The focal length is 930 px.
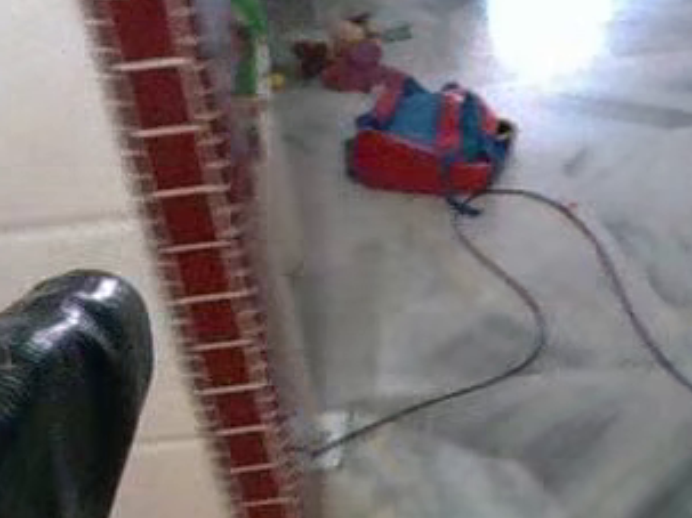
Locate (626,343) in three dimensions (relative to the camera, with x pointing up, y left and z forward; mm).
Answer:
(-108, -359, 1178)

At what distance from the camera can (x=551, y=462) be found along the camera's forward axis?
1.034 m

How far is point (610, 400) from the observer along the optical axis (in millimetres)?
1099

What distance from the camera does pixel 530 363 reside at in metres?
1.166

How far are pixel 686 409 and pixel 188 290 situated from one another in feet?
2.144

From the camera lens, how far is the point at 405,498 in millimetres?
1019

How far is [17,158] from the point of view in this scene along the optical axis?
623 millimetres

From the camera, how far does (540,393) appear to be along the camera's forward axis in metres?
1.123

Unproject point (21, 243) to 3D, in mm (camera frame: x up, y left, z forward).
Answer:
(11, 227, 664)

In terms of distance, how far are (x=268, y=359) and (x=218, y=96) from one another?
0.231m

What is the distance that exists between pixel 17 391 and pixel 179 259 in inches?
24.44

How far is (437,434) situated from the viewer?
108.9 centimetres

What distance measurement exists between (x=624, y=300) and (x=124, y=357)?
1220mm

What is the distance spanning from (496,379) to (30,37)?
74.1 centimetres

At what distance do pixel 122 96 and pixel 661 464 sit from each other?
0.718 meters

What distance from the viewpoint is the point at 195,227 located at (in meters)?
0.671

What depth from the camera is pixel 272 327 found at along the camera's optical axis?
80.3 cm

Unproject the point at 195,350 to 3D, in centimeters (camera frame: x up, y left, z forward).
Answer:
(-7.2, 11.7, 73.6)
